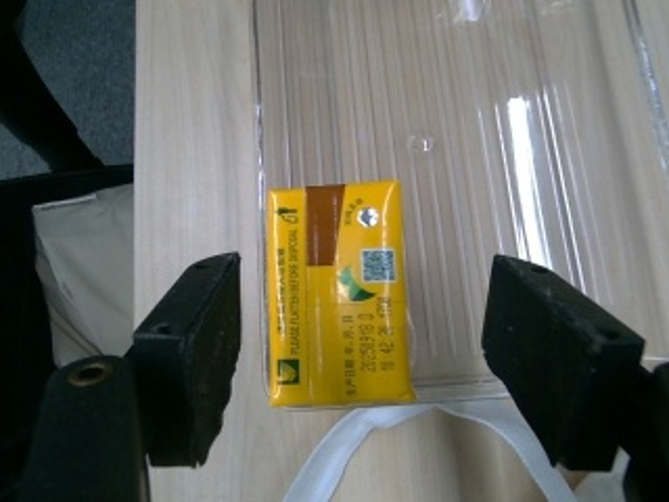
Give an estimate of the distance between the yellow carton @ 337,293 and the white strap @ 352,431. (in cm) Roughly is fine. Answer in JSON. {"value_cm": 12}
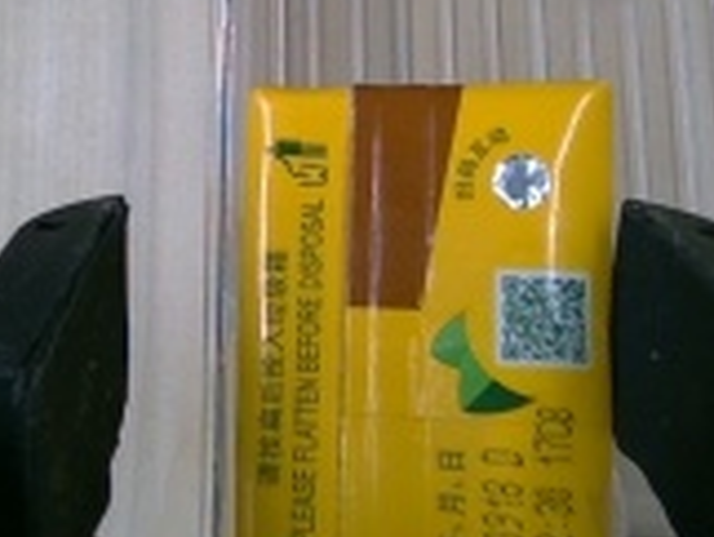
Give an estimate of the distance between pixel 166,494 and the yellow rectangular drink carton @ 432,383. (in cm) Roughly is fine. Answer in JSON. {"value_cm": 13}
